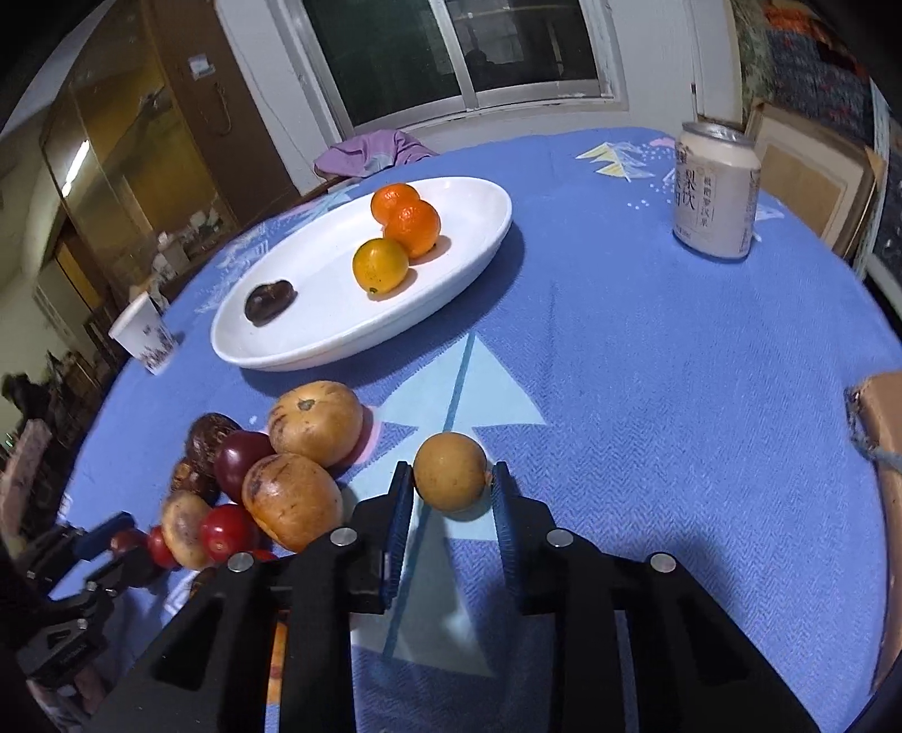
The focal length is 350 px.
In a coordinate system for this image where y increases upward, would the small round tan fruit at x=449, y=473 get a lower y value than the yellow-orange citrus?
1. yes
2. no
1
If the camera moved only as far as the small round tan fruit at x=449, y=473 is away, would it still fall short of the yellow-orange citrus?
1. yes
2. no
1
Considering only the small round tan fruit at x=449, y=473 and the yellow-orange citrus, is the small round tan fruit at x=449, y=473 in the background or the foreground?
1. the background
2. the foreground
2
